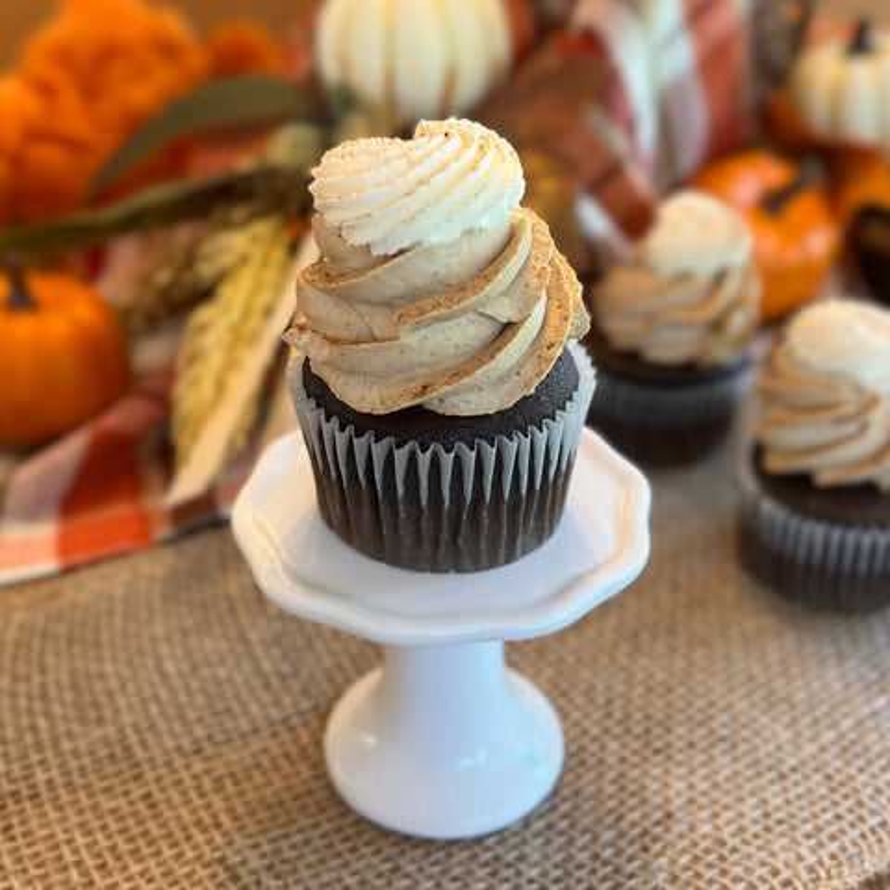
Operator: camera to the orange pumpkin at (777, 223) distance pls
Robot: 61.4 cm
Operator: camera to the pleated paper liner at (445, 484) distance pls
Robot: 37.5 cm
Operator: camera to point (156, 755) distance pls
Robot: 44.9 cm
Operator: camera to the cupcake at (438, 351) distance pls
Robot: 36.3 cm
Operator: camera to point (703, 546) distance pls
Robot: 53.3 cm
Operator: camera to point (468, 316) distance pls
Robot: 36.2 cm
